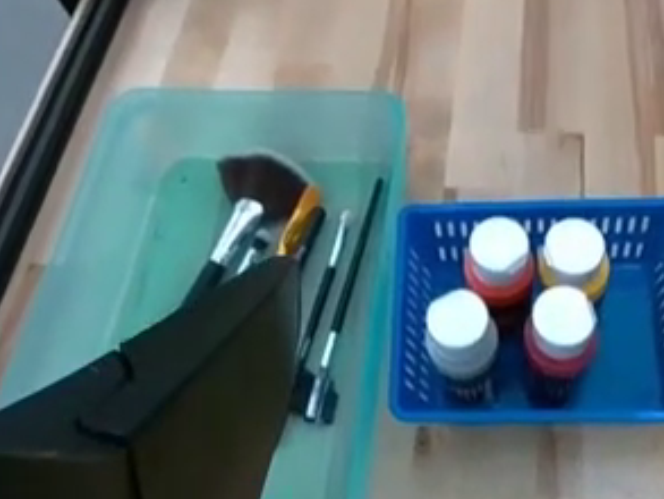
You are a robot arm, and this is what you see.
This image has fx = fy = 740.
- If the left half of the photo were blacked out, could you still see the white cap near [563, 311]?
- yes
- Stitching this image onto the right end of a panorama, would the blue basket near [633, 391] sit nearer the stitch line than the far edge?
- no
